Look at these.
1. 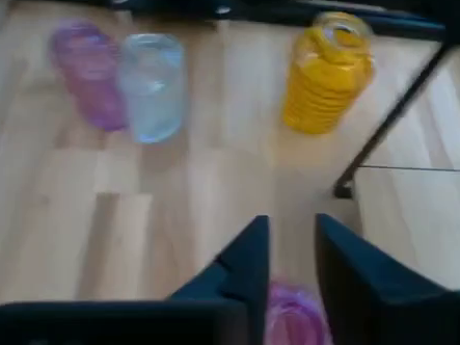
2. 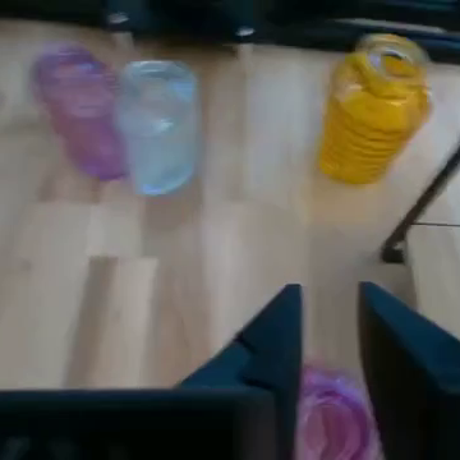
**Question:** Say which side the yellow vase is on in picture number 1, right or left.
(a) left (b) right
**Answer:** b

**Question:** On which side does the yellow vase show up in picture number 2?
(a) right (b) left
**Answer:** a

